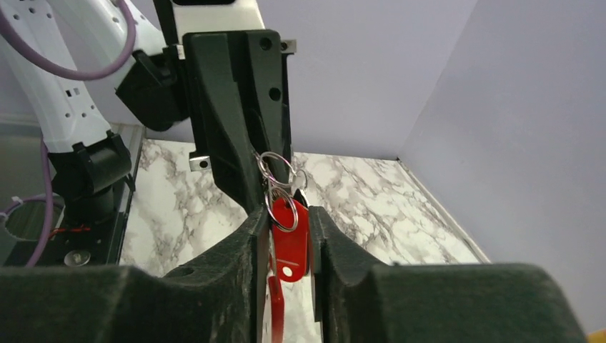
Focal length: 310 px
How far do I need to slide sideways to line up with the tag near [289, 241], in metres? Positive means right. Answer: -0.001
